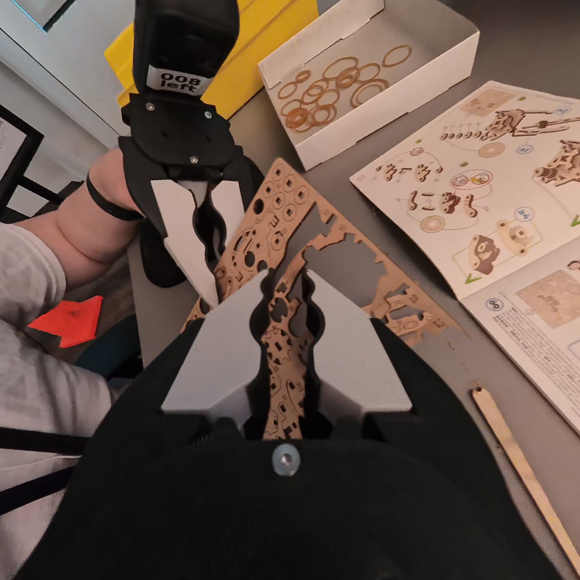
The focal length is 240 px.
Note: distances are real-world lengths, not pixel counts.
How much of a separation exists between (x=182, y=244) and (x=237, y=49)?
301 mm

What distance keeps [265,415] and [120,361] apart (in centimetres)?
39.0

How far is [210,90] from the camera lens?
1.062 feet

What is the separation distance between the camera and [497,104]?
0.196 m

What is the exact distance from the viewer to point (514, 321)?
14.9 cm

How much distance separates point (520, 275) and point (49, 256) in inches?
19.12

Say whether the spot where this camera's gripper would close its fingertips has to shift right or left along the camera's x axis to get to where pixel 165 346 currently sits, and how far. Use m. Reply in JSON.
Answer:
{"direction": "left", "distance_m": 0.132}

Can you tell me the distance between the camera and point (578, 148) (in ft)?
0.504

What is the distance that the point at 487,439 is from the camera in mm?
138

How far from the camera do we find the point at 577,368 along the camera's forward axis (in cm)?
13.2

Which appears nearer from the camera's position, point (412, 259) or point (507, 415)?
point (507, 415)

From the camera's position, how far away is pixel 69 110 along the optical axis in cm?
168.5

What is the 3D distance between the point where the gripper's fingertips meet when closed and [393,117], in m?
0.202

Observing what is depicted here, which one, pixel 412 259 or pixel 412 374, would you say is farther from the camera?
pixel 412 259

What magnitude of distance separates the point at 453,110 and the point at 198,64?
0.700 ft

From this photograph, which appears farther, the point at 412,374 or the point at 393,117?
the point at 393,117

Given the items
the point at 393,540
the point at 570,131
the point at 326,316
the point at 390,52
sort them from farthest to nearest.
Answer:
the point at 390,52 → the point at 570,131 → the point at 326,316 → the point at 393,540

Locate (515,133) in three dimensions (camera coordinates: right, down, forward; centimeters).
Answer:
(16.4, -11.4, 17.7)

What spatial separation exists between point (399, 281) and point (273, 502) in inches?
3.88

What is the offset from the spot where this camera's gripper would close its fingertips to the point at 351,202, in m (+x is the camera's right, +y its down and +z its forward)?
(0.059, -0.069, 0.076)

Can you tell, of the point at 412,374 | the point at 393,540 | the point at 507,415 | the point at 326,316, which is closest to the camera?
the point at 393,540

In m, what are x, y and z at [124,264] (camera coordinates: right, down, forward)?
(-1.160, -0.178, 1.700)

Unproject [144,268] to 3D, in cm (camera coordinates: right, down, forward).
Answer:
(-17.9, -2.7, 29.9)

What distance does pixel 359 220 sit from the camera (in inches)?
8.63

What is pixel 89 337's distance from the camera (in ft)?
4.879

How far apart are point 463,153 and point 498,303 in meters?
0.120

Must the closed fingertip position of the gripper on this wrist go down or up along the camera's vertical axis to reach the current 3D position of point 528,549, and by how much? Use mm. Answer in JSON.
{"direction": "down", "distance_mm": 58}
